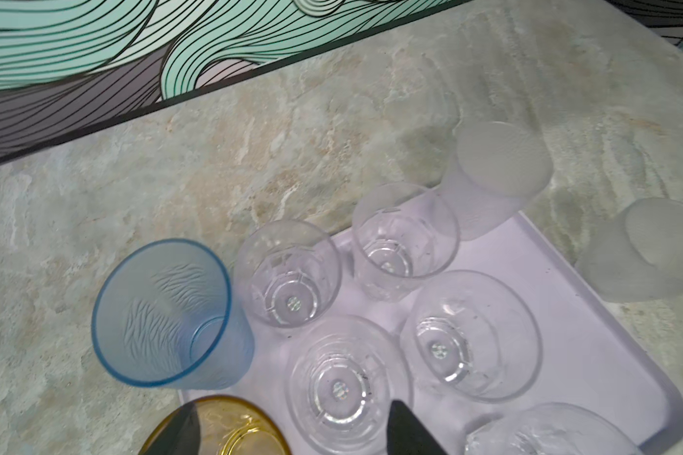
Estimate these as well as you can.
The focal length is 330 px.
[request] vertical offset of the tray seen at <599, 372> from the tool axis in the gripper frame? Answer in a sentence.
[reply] It's 148 millimeters down in the gripper's frame.
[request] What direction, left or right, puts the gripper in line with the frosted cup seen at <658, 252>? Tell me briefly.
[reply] Right, judging by the image.
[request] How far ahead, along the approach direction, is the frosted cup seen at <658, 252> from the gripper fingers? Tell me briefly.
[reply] 156 millimeters.
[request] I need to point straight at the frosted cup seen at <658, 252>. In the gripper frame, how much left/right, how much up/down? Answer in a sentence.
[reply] It's 287 millimeters right and 43 millimeters down.
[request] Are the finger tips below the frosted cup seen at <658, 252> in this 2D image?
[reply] Yes.
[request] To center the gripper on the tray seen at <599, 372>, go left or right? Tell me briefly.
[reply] Should be right.
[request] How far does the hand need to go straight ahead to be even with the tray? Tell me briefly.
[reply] 140 millimeters in the pointing direction.
